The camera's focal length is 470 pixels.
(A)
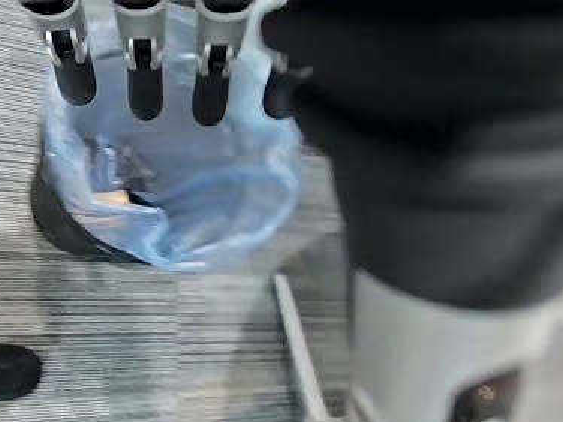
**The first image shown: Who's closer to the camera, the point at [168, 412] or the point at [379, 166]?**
the point at [379, 166]

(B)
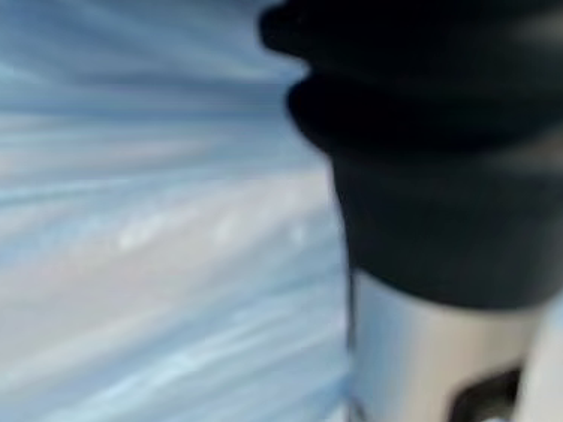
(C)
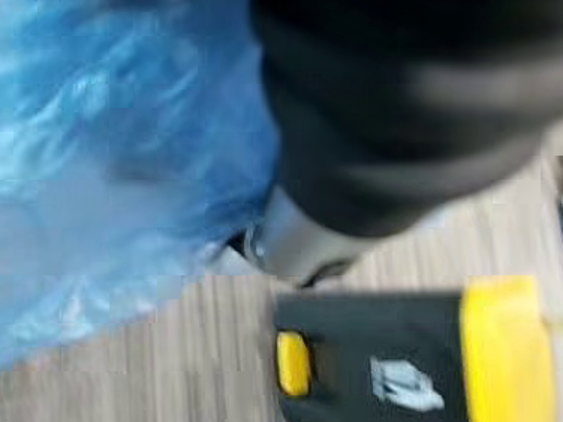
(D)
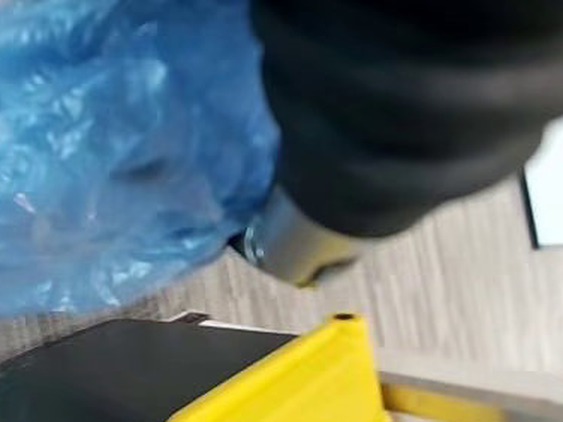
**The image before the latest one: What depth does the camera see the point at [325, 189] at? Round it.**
approx. 8 cm

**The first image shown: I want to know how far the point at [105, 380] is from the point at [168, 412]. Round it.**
approx. 10 cm

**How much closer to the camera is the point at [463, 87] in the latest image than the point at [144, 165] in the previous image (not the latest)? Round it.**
3 cm

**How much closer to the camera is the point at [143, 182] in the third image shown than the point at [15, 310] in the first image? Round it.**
44 cm

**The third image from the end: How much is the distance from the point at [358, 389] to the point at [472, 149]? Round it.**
approx. 7 cm

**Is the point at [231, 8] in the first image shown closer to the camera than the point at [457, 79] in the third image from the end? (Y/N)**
N

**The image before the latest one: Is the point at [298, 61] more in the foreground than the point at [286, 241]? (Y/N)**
Y

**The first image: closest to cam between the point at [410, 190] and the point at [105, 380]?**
the point at [410, 190]

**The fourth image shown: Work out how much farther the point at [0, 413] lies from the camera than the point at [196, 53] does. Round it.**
approx. 48 cm

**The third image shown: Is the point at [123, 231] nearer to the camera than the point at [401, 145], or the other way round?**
the point at [401, 145]

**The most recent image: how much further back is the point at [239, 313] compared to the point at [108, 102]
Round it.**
approx. 84 cm

